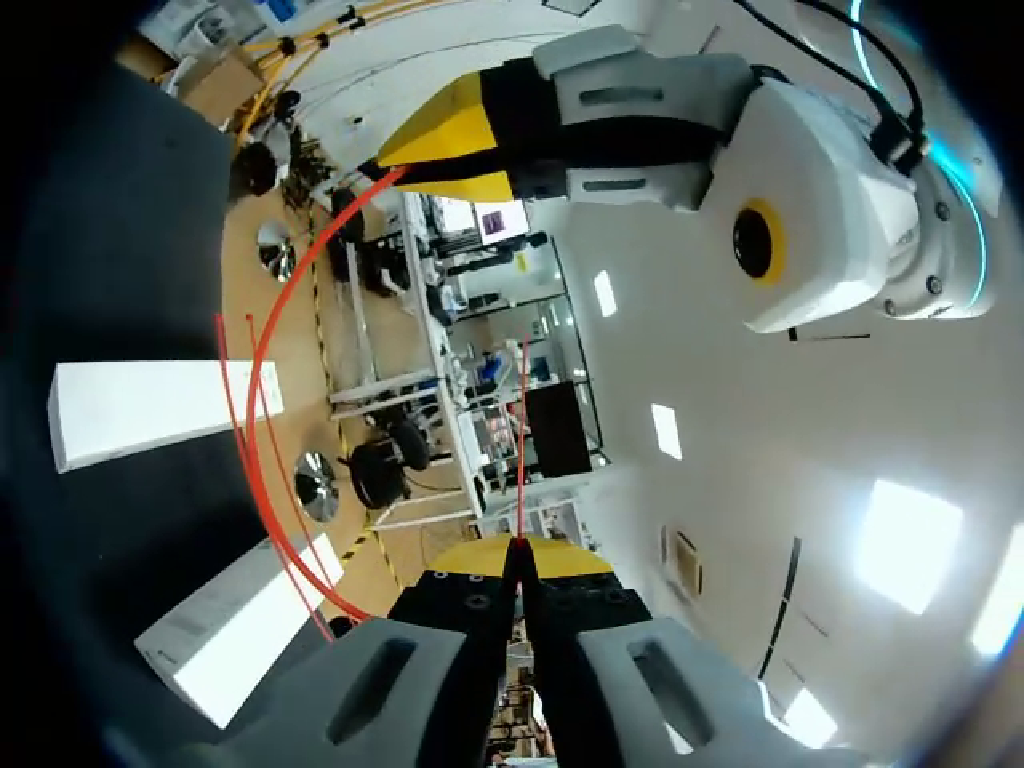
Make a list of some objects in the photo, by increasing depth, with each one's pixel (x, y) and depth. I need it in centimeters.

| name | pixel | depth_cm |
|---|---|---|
| white workbench | [434, 378] | 180.3 |
| computer monitor | [496, 223] | 212.9 |
| ceiling light | [664, 416] | 353.9 |
| ceiling light | [602, 284] | 447.4 |

